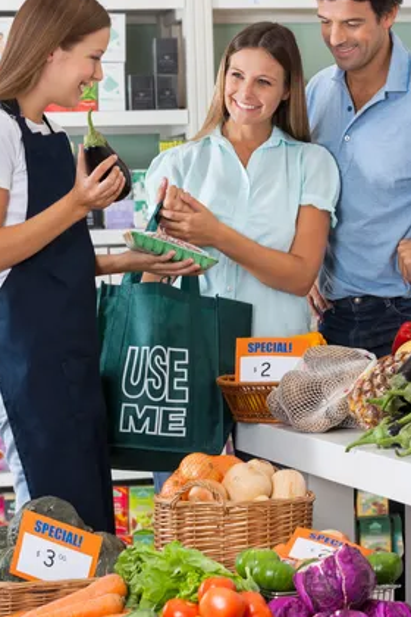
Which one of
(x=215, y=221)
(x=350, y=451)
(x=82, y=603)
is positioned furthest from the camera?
(x=215, y=221)

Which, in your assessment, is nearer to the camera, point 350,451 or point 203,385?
point 350,451

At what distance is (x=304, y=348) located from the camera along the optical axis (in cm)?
263

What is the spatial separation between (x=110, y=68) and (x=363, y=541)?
185 centimetres

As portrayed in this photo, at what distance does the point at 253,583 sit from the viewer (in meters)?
1.84

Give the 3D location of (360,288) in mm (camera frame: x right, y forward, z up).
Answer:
(349, 2988, 45)

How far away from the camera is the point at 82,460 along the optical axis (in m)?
2.54

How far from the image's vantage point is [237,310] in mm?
2733

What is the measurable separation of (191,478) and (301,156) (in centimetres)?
85

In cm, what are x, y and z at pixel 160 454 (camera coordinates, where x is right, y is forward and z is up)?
(-9, 271, -30)

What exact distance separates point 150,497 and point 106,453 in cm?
201

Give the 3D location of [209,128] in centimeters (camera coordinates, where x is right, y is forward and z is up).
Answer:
(1, 287, 39)

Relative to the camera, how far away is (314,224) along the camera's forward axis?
2788 millimetres

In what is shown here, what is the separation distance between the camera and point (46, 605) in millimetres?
1907

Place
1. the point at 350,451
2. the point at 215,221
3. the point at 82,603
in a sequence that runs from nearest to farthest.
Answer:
the point at 82,603, the point at 350,451, the point at 215,221

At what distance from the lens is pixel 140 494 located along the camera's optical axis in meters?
4.57

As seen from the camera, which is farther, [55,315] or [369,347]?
[369,347]

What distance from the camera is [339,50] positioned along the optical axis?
2.94 metres

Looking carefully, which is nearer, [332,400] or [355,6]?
[332,400]

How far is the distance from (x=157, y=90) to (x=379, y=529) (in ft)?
5.64

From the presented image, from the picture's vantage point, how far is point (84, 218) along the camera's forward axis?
2.54 m

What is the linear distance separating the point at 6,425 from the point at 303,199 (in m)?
0.80

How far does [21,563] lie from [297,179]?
3.80 ft
